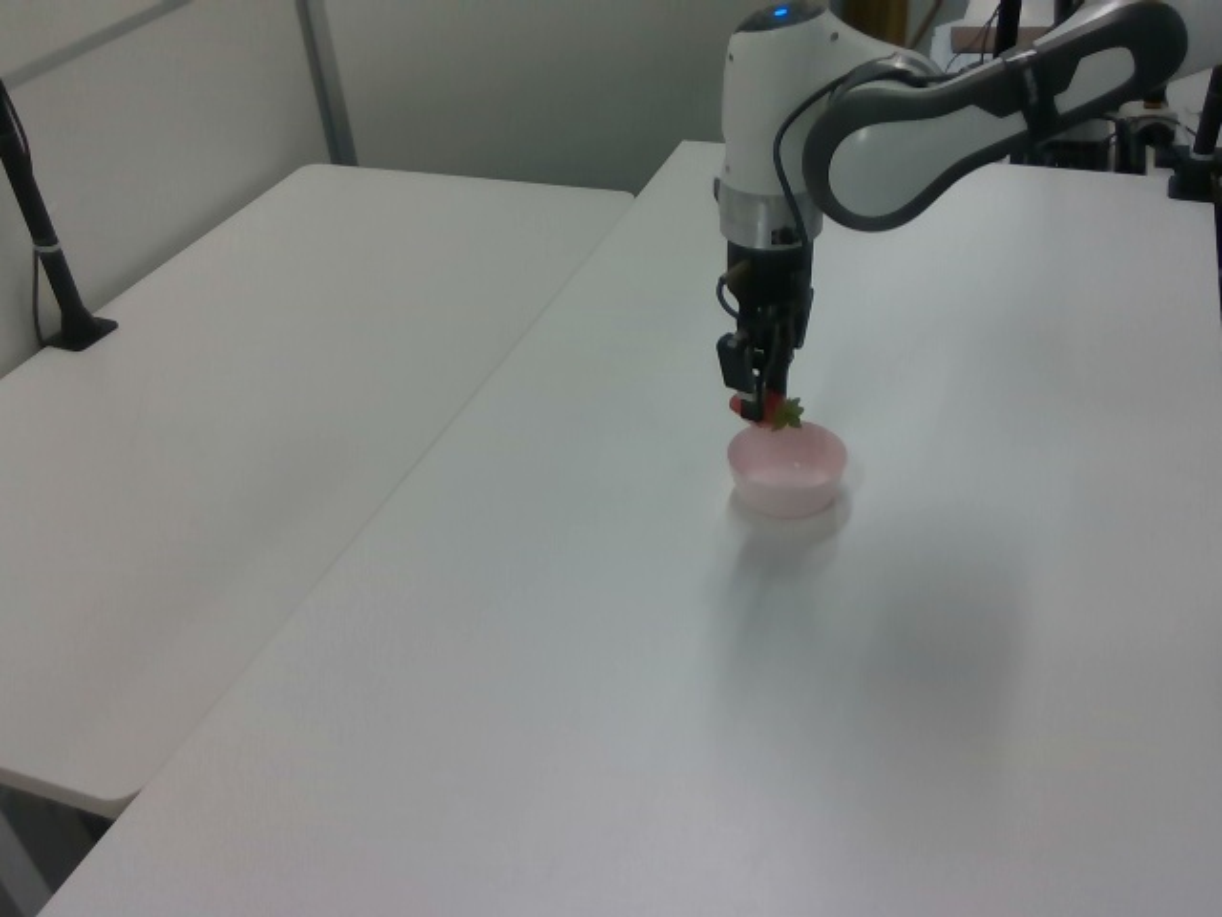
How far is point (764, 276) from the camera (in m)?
0.98
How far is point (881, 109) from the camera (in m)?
0.80
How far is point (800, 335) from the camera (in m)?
1.09
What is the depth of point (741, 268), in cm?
98.5
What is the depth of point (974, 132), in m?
0.79
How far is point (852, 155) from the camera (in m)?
0.81
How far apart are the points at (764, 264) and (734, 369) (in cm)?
9.7
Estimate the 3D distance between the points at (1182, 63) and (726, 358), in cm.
40.6
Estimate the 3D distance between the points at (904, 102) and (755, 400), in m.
0.33
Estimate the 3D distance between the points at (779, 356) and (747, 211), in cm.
18.1
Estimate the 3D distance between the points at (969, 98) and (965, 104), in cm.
0.4
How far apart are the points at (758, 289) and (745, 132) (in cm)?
13.6
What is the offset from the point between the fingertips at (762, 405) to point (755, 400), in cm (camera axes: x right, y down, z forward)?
-1.2, -0.4, -3.5
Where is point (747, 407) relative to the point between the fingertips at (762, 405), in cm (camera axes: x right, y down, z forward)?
-1.8, 0.3, -3.5
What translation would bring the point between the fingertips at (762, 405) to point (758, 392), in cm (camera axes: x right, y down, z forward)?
-0.9, -1.0, -4.2
